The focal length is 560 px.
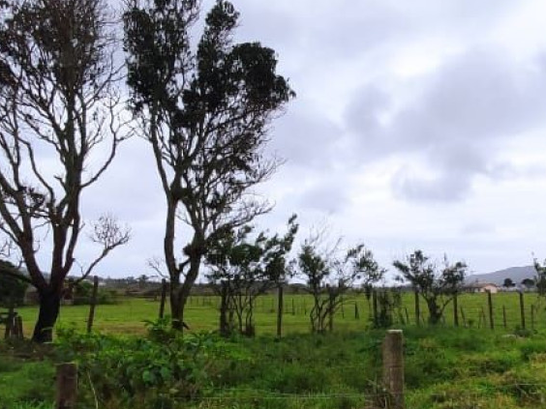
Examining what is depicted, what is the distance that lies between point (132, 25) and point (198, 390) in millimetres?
13754

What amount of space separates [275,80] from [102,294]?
2607 centimetres

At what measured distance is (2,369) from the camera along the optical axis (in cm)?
953

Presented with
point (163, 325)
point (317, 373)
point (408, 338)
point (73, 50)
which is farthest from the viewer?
point (73, 50)

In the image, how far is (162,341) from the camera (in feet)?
10.4

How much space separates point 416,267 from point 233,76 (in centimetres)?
768

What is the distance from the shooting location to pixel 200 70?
15.5 meters

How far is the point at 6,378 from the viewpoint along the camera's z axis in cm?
832

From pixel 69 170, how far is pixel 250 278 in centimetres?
526

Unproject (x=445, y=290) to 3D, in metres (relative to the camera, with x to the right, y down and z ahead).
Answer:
(5.38, 2.68, 16.58)

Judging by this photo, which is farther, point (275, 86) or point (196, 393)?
point (275, 86)

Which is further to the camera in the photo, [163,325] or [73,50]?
[73,50]

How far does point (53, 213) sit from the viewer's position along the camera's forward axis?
48.4 feet

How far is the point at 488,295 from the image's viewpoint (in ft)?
59.2

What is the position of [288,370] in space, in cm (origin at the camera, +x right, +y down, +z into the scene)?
(22, 227, 745)

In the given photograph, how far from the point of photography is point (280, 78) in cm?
1609

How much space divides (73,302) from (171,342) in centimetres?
3001

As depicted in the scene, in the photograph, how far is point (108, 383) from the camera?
3075mm

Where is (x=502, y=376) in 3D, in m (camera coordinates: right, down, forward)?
(3.17, 2.38, 7.13)

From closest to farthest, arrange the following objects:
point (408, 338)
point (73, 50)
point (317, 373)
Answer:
point (317, 373), point (408, 338), point (73, 50)

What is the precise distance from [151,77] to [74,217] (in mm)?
4037

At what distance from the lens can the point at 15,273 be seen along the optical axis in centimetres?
1481

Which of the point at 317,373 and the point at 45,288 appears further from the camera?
the point at 45,288
